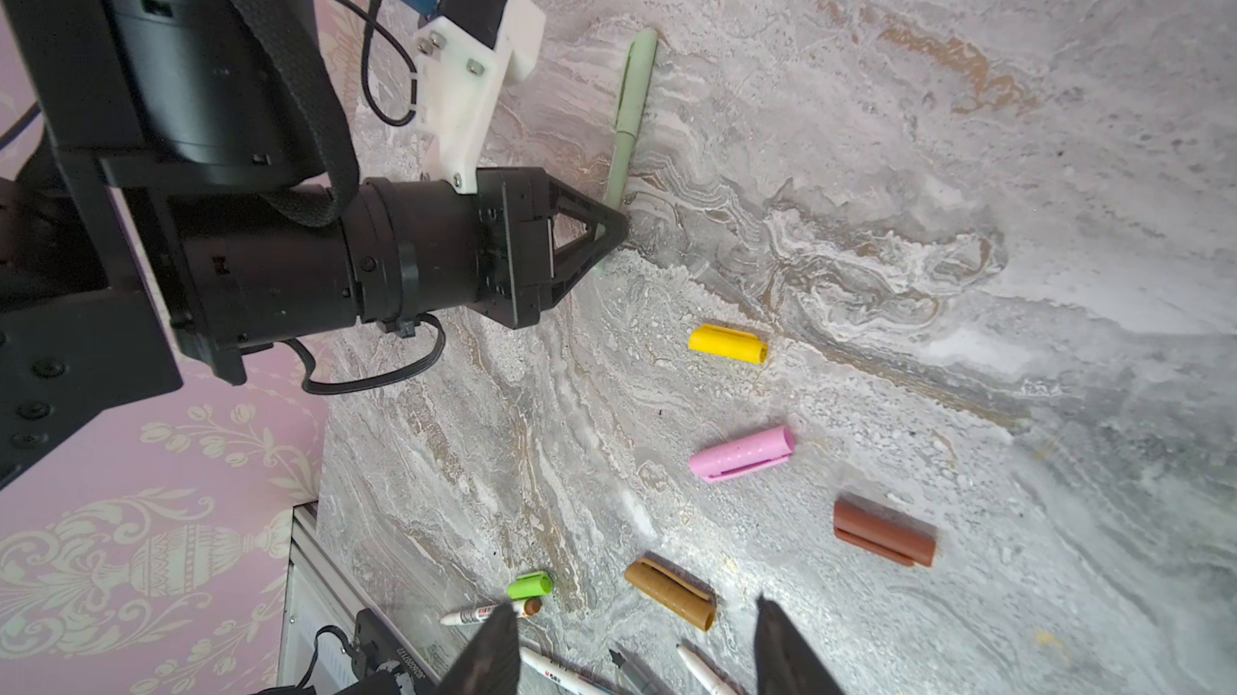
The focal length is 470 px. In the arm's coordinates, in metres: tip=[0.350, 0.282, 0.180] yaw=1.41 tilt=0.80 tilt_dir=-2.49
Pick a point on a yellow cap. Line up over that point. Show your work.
Yellow cap: pixel (742, 346)
Where the gripper would land: (833, 488)
Offset right in the image ≈ -0.040 m
Offset up in the image ≈ 0.065 m
Image right, in the arm's axes = (cos(yaw), sin(yaw)) = (cos(1.41), sin(1.41)) = (0.160, 0.987)
Image up, in the arm's axes = (-sin(yaw), cos(yaw)) = (-0.987, 0.160)
Move = offset right * image right + offset up * image up = -0.040 * (0.160, 0.987) + 0.065 * (-0.987, 0.160) = (-0.071, -0.029) m
Target = tip + move = (0.350, 0.282) + (-0.071, -0.029) = (0.279, 0.253) m
Length of the move = sqrt((-0.071)^2 + (-0.029)^2) = 0.077 m
Lined up to begin with (within 0.02 m)? 0.077 >= 0.02, so no
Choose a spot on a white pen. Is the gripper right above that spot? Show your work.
White pen: pixel (705, 675)
Where the gripper would land: (833, 488)
Offset right in the image ≈ -0.069 m
Offset up in the image ≈ -0.103 m
Image right, in the arm's axes = (cos(yaw), sin(yaw)) = (cos(1.41), sin(1.41)) = (0.160, 0.987)
Image up, in the arm's axes = (-sin(yaw), cos(yaw)) = (-0.987, 0.160)
Move = offset right * image right + offset up * image up = -0.069 * (0.160, 0.987) + (-0.103) * (-0.987, 0.160) = (0.091, -0.085) m
Target = tip + move = (0.350, 0.282) + (0.091, -0.085) = (0.441, 0.197) m
Length of the move = sqrt(0.091^2 + (-0.085)^2) = 0.125 m
Lined up (within 0.02 m)? 0.125 >= 0.02, so no
